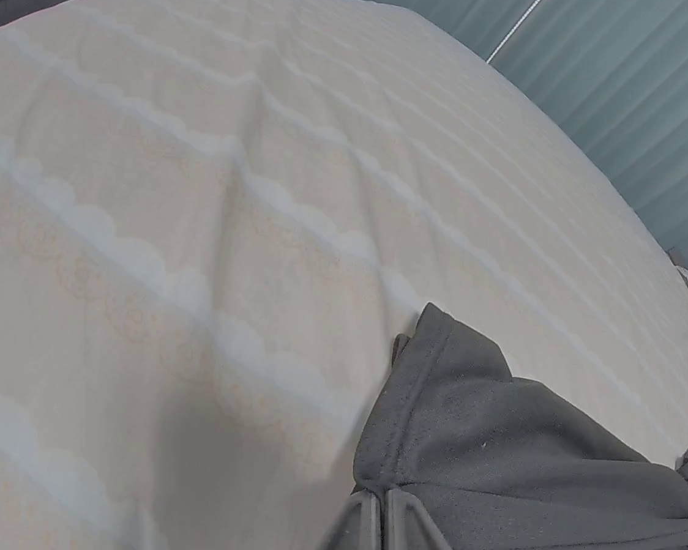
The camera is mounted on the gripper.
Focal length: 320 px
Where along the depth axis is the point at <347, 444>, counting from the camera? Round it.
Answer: 0.11 m
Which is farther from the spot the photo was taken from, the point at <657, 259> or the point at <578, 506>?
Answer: the point at <657, 259>
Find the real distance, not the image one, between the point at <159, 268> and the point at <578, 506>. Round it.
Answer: 0.26 m
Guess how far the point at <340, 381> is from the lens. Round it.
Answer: 0.13 m
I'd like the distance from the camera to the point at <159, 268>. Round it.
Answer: 0.12 m
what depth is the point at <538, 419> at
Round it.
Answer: 0.14 m
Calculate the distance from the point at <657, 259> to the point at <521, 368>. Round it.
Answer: 1.01 m
